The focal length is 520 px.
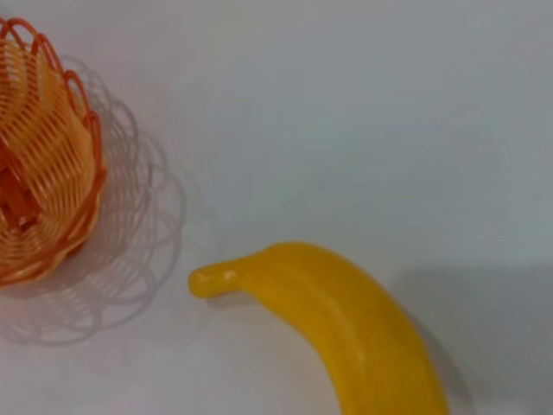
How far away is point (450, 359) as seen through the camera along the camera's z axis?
0.698 feet

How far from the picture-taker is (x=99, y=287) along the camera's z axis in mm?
254

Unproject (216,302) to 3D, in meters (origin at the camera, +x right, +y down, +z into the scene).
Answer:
(-0.030, 0.043, 0.240)

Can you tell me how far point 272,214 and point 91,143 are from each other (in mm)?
94

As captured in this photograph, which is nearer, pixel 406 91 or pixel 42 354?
pixel 42 354

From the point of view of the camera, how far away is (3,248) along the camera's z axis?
26.4 cm

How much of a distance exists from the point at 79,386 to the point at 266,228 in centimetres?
10.8

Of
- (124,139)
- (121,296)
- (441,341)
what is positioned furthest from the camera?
(124,139)

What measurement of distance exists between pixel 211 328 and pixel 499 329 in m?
0.12

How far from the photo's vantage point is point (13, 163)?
0.29 metres

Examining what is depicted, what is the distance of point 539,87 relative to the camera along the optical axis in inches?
10.58

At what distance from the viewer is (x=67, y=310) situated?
251mm

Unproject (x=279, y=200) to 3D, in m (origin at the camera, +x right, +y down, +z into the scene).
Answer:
(-0.001, -0.004, 0.261)

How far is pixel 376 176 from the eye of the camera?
0.848ft

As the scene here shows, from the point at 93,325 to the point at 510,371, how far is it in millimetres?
181

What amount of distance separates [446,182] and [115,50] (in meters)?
0.22

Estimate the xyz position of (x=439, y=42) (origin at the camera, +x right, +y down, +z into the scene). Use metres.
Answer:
(0.088, -0.092, 0.294)

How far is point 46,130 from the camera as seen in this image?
11.61 inches

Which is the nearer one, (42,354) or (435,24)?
(42,354)

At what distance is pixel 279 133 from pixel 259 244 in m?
0.07

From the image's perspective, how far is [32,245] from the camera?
26.2 cm

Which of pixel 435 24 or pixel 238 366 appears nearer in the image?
pixel 238 366

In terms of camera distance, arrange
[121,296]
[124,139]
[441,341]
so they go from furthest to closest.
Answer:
[124,139]
[121,296]
[441,341]
